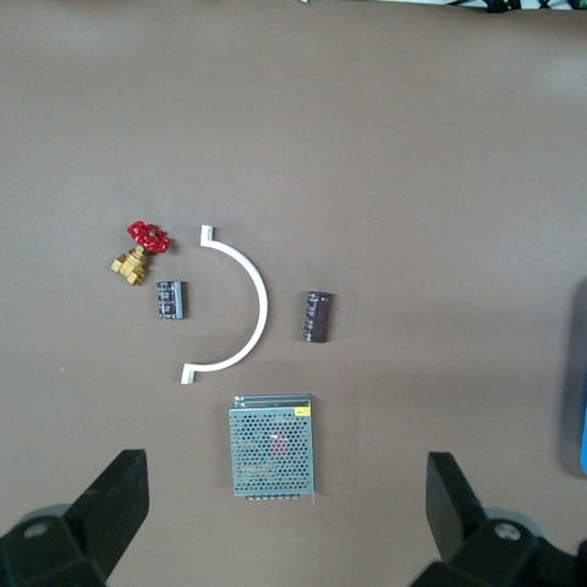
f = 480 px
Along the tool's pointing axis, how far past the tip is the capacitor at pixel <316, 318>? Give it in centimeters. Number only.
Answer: 41.2
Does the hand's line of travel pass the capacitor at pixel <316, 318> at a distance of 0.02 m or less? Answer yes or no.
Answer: yes
